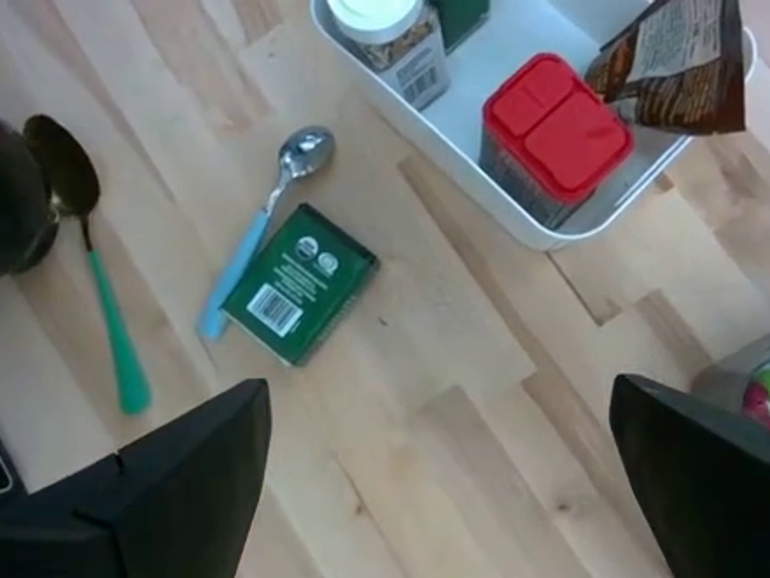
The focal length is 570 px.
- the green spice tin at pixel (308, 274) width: 79mm
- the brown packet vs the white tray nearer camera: the brown packet
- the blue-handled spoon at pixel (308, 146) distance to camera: 364mm
